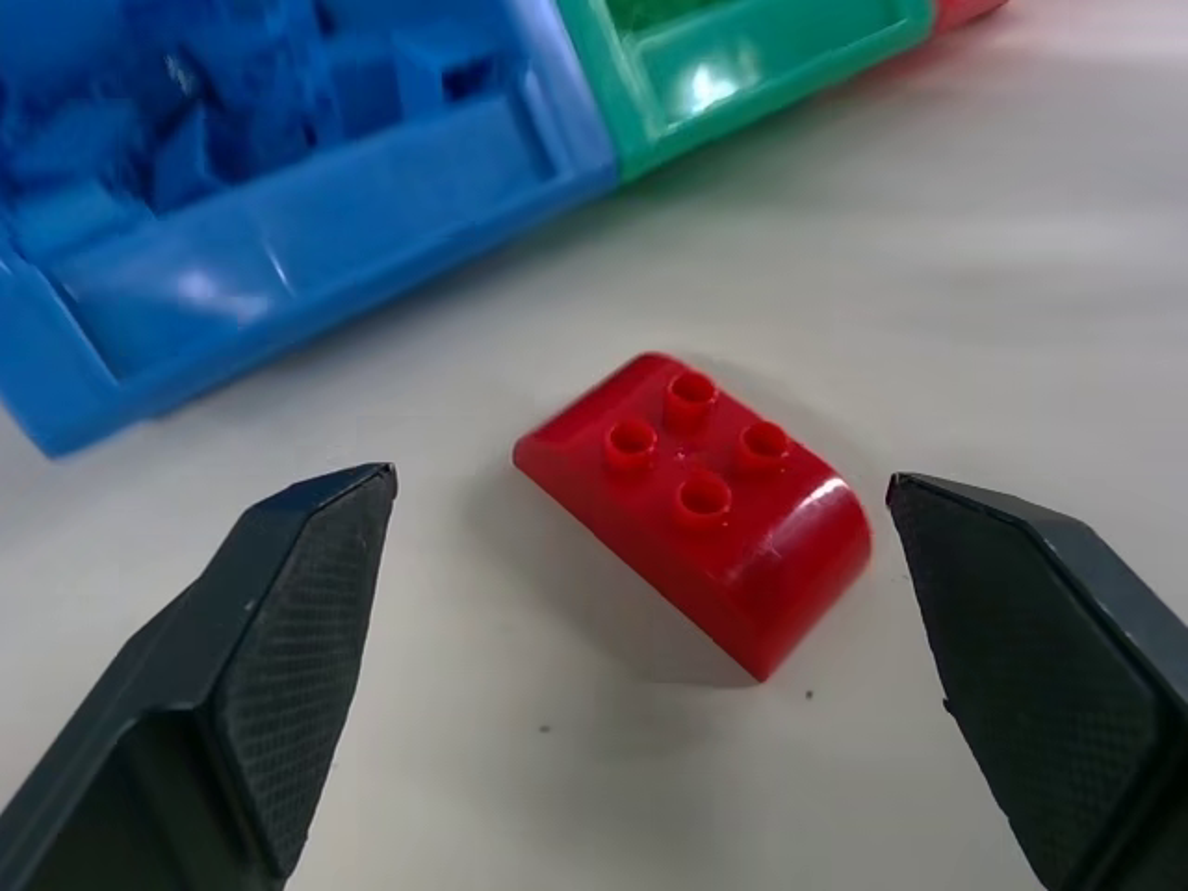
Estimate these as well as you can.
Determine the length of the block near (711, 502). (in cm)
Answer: 5.8cm.
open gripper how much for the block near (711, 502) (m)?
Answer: 0.035m.
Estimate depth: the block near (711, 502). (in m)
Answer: 0.125m.
